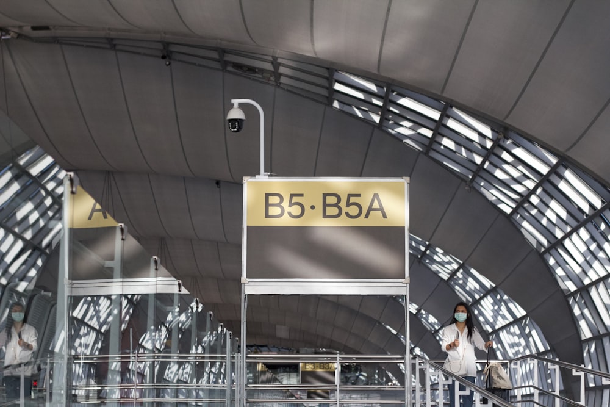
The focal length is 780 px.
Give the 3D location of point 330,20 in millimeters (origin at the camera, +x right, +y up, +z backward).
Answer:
(639, 4619, -19797)

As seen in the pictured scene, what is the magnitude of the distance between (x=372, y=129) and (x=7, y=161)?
2764cm

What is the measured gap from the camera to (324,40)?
20.8 meters

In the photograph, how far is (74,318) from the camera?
18.1 ft

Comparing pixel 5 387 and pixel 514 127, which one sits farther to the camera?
pixel 514 127

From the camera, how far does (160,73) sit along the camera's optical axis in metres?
31.2

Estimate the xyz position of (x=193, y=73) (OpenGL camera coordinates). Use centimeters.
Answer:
(-441, 512, -3092)

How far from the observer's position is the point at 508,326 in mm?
42219

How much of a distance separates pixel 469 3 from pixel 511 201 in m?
14.4

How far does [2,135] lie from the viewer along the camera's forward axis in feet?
14.1

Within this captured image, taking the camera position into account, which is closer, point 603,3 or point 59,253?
point 59,253

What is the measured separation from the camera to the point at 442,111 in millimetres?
26406

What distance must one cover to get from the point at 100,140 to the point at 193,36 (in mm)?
12416

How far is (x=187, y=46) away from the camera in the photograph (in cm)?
2980

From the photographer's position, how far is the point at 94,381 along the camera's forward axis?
6117 mm

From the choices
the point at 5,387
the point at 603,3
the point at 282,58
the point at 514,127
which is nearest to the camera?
the point at 5,387

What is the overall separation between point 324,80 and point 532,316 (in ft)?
50.0

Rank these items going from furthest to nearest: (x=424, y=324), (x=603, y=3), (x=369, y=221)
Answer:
(x=424, y=324), (x=603, y=3), (x=369, y=221)

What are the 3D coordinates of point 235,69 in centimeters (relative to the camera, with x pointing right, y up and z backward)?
(-269, 519, -3045)

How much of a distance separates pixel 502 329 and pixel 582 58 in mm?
27739

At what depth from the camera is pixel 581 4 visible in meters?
16.9

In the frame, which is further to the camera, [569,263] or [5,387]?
[569,263]

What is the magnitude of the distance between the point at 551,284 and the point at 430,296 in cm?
1469
